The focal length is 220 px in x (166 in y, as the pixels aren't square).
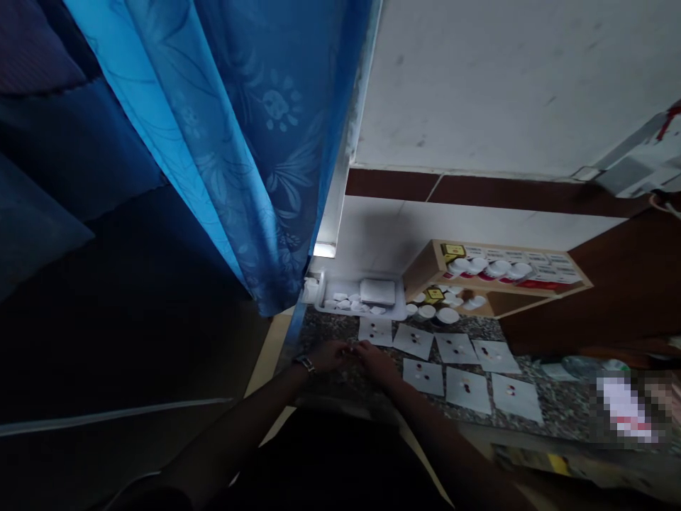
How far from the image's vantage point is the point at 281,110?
0.701ft

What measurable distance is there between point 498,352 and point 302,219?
738 millimetres

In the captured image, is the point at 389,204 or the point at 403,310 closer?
the point at 389,204

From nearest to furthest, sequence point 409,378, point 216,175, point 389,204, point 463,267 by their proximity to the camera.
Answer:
point 216,175
point 389,204
point 463,267
point 409,378

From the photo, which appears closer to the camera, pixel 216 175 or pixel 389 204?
pixel 216 175

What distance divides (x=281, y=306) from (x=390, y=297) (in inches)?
18.20

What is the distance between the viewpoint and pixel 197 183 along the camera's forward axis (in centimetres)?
38.4

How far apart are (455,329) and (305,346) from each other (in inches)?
17.90

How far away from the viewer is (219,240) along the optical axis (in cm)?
55.1

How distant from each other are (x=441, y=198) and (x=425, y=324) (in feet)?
1.642

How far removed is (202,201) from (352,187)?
0.987 feet

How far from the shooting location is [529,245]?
1.869ft

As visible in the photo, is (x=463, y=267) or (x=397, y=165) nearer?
(x=397, y=165)

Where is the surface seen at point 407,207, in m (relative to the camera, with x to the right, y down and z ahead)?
(0.137, -0.134, 0.489)

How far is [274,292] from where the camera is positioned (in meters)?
0.786

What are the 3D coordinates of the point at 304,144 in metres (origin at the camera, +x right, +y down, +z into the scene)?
(-0.042, -0.172, 0.256)

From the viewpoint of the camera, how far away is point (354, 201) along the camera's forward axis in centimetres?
48.5

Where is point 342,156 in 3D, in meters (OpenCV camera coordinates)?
(0.002, -0.269, 0.460)

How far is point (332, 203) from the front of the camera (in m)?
0.591

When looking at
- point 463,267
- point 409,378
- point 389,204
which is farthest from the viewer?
point 409,378

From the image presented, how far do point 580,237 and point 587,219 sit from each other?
0.073 m

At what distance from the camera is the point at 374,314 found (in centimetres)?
71.1

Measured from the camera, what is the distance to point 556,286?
0.560 metres
